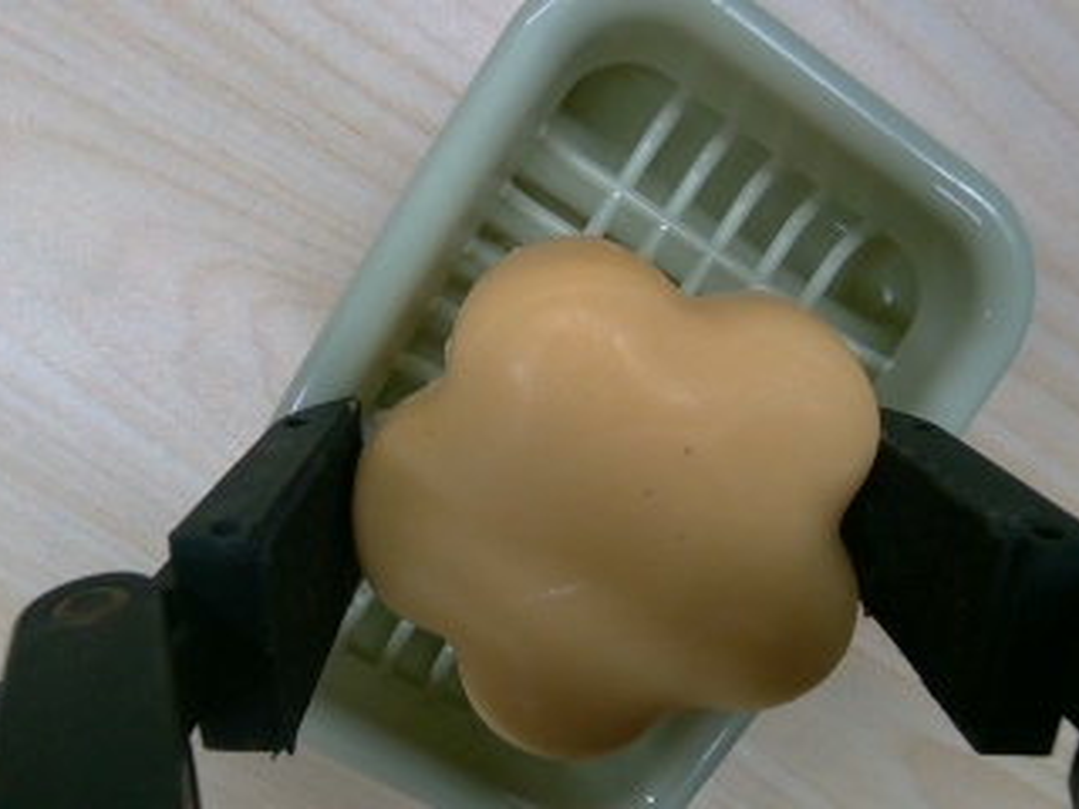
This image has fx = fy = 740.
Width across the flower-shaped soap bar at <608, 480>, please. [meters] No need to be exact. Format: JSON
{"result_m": 0.05}
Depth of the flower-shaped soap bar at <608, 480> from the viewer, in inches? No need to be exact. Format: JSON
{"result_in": 3}
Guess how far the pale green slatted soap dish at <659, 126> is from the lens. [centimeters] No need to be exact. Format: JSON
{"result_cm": 11}
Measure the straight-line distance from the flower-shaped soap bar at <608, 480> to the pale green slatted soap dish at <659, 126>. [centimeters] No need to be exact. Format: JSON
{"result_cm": 7}
